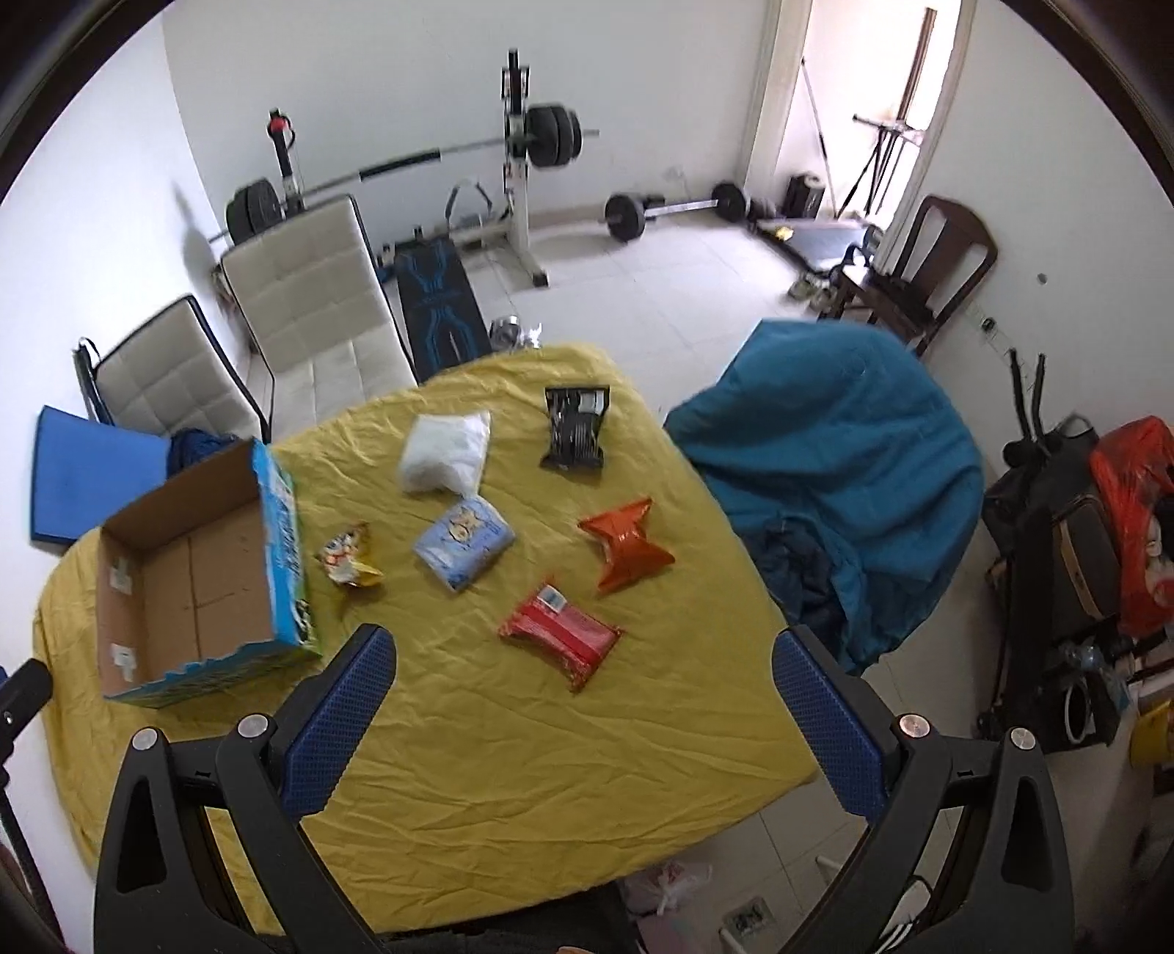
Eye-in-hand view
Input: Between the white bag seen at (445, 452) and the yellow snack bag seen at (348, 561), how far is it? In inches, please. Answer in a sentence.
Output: The Euclidean distance from the yellow snack bag seen at (348, 561) to the white bag seen at (445, 452) measures 6.4in.
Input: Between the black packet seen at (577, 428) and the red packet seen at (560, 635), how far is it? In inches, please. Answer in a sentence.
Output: The Euclidean distance from the red packet seen at (560, 635) to the black packet seen at (577, 428) measures 9.4in.
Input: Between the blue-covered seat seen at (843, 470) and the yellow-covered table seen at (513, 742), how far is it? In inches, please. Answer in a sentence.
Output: The Euclidean distance from the yellow-covered table seen at (513, 742) to the blue-covered seat seen at (843, 470) measures 21.9in.
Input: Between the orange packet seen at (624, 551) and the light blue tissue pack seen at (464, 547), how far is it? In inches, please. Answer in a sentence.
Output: The Euclidean distance from the light blue tissue pack seen at (464, 547) to the orange packet seen at (624, 551) measures 6.5in.
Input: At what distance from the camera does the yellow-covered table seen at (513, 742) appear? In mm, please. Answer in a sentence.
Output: The camera sees the yellow-covered table seen at (513, 742) at a depth of 391mm.
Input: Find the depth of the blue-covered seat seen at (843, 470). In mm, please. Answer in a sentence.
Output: The depth of the blue-covered seat seen at (843, 470) is 575mm.
